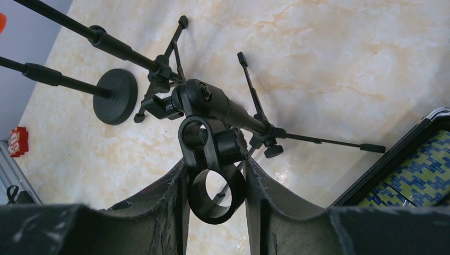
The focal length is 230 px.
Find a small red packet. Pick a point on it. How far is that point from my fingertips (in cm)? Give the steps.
Where the fingertips would meet: at (219, 160), depth ~ 14.9 cm
Small red packet: at (17, 141), depth ~ 56.4 cm
Forward = object depth - fingertip depth = 56.4 - 14.9 = 41.5 cm
Right of the fingertips ~ -51.2 cm
Down from the fingertips ~ 0.9 cm
Distance = sqrt(forward**2 + right**2 + down**2) = sqrt(41.5**2 + (-51.2)**2 + 0.9**2) = 65.9 cm
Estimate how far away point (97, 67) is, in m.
0.487
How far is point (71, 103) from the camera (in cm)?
51.4
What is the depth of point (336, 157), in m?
0.268
